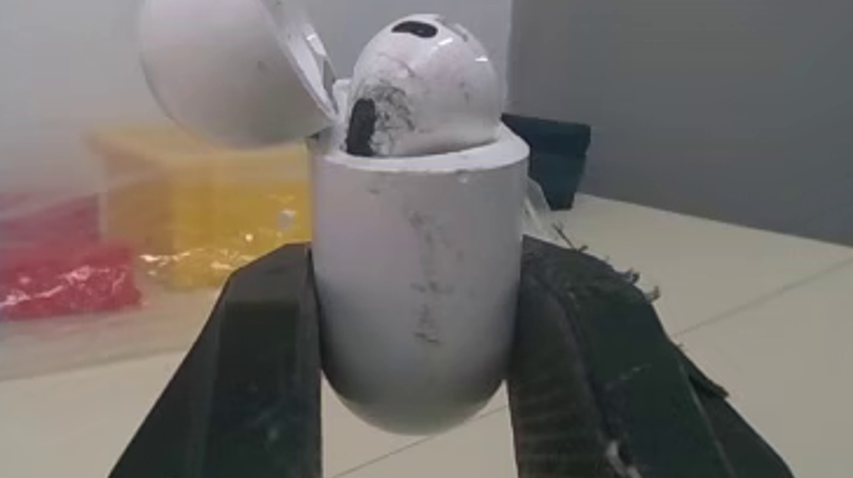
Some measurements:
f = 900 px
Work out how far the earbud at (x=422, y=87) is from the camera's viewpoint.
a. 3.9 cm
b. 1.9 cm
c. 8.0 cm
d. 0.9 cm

c.

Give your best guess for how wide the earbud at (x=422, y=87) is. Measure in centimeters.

1.4 cm

